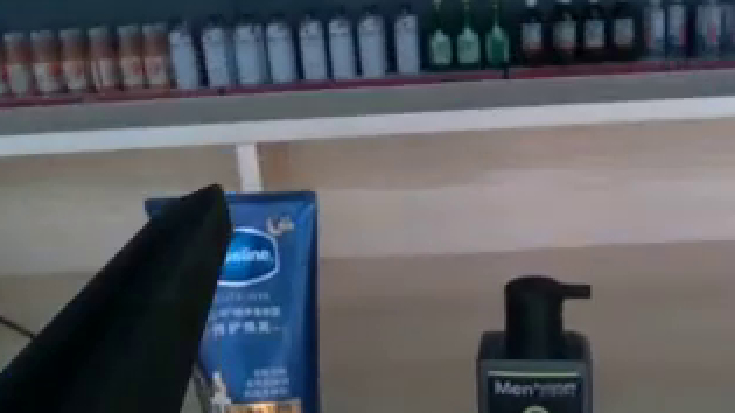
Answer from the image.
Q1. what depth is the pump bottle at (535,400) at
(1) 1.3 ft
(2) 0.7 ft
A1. 1

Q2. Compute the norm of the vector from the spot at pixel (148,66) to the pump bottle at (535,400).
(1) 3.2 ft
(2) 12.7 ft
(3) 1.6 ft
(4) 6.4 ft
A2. 4

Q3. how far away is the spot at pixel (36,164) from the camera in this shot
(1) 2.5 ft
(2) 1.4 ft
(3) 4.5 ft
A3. 1

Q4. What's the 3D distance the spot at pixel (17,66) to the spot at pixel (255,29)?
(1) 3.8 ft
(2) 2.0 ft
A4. 2

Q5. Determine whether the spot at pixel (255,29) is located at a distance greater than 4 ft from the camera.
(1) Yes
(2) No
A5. 1

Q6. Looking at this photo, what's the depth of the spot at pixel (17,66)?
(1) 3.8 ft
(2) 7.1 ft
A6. 2

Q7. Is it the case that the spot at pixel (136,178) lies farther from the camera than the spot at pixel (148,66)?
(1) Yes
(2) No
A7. 2

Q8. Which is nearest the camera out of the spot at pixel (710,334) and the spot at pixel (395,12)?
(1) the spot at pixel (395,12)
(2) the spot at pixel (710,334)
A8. 2

